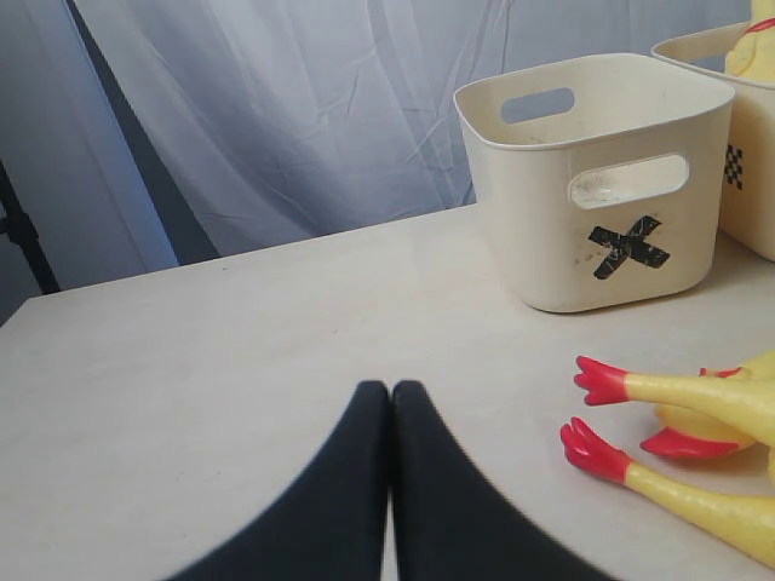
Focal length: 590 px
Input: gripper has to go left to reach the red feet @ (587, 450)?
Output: nope
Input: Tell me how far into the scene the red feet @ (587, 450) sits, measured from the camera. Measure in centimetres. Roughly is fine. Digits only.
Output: 32
